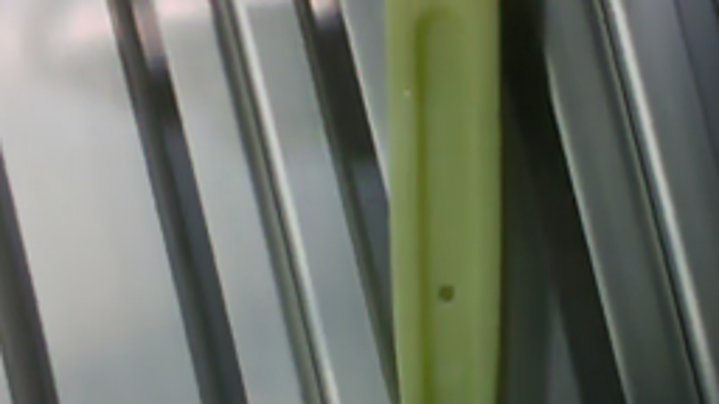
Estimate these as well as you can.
dist the surface at (271, 357) to the surface at (256, 144): 1.8 in
dist the surface at (372, 346) to the surface at (610, 217): 2.3 in
dist the surface at (344, 46) to the surface at (293, 102): 0.6 in
